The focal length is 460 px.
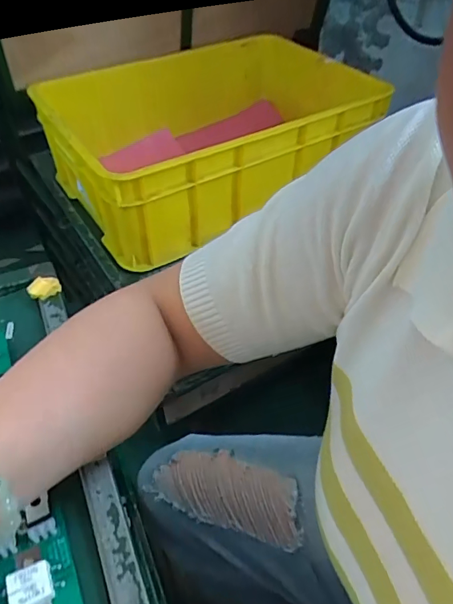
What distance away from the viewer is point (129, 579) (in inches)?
10.33

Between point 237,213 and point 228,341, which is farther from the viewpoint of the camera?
point 237,213

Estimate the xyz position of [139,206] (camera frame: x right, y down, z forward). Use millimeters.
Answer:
(-136, -148, 710)

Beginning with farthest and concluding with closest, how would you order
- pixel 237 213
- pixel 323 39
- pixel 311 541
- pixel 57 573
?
pixel 323 39 > pixel 237 213 > pixel 311 541 > pixel 57 573

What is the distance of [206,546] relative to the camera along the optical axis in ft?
1.897

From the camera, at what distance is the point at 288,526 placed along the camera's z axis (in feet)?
1.795

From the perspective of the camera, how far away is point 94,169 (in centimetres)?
66.7

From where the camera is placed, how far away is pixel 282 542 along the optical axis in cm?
54.3

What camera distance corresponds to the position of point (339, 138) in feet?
2.842

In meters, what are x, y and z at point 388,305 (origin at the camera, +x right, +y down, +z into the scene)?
(0.095, 0.002, 0.268)

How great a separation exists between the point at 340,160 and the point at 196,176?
0.484 meters

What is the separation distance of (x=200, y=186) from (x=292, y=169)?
0.718 ft

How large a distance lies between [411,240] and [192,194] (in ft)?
1.801

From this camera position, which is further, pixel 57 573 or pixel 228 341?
pixel 228 341

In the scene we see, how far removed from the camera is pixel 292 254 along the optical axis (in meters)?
0.295

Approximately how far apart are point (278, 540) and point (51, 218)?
803 millimetres

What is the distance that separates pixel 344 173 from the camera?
27.6 centimetres

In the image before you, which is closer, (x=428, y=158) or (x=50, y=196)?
(x=428, y=158)

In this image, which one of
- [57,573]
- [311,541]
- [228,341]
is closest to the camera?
[57,573]

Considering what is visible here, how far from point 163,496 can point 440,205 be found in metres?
0.515

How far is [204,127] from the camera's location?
114.7 cm

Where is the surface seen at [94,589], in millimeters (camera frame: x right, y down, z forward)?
(-78, 170, 270)

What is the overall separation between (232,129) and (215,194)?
1.797 ft
